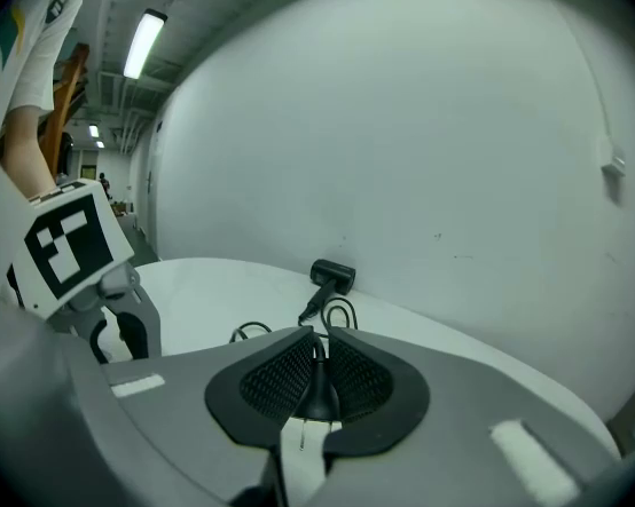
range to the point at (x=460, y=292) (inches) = 13.8
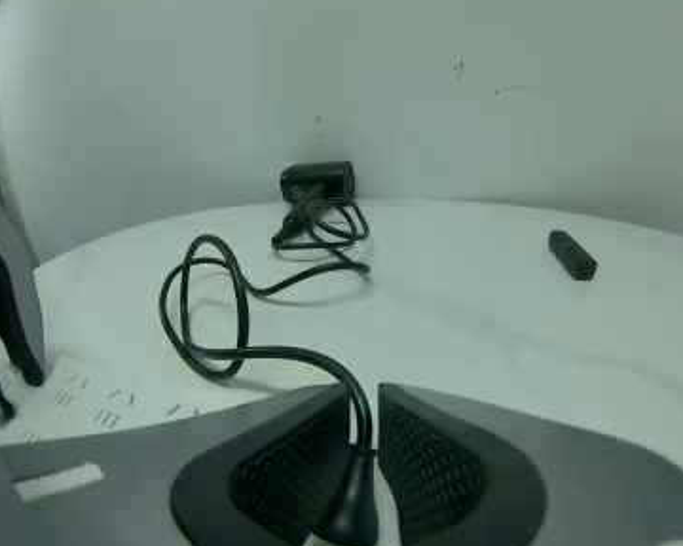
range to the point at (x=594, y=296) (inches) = 7.4
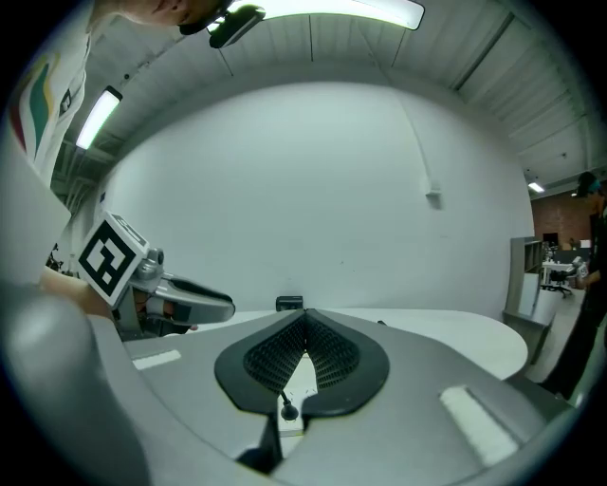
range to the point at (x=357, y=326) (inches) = 3.0
